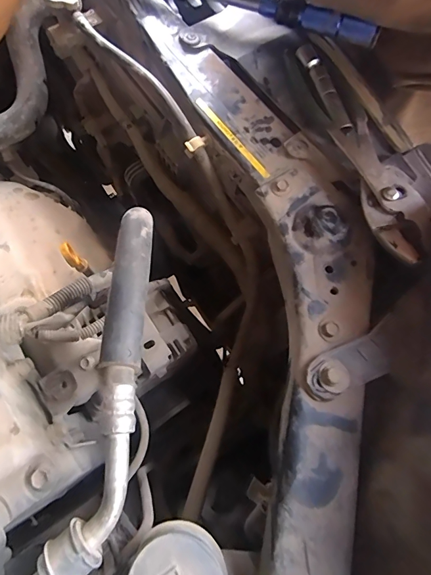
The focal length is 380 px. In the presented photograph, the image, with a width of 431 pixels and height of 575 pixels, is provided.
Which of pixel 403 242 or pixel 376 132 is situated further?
pixel 376 132

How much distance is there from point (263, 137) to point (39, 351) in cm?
29.1

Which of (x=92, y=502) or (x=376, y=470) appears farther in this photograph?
(x=92, y=502)

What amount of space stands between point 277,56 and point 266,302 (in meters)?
0.256

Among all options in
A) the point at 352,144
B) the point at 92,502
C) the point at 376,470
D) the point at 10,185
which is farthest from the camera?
the point at 10,185

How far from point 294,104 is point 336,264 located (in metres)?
0.158

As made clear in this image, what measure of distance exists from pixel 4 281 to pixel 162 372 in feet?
0.838

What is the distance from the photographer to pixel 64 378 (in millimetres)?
348

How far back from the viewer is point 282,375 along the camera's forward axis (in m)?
0.540

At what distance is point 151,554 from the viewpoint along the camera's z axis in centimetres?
24.7

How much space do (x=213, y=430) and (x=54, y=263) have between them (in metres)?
0.297

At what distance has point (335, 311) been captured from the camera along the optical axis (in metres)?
0.299

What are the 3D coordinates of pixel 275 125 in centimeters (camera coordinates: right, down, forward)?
(5.7, -15.4, 35.0)

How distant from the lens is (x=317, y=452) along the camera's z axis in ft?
0.880

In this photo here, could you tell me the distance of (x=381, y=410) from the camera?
0.290 m

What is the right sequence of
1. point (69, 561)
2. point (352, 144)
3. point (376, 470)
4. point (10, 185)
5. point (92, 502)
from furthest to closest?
1. point (10, 185)
2. point (92, 502)
3. point (352, 144)
4. point (376, 470)
5. point (69, 561)

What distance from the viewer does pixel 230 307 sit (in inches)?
20.11

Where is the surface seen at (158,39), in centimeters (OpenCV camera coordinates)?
(-6.1, -26.4, 37.8)

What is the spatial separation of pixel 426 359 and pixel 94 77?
1.699ft

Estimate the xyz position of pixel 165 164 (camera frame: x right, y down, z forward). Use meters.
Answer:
(-0.061, -0.151, 0.448)

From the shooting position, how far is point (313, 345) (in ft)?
0.958

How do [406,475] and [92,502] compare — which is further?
[92,502]

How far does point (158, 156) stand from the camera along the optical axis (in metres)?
0.460
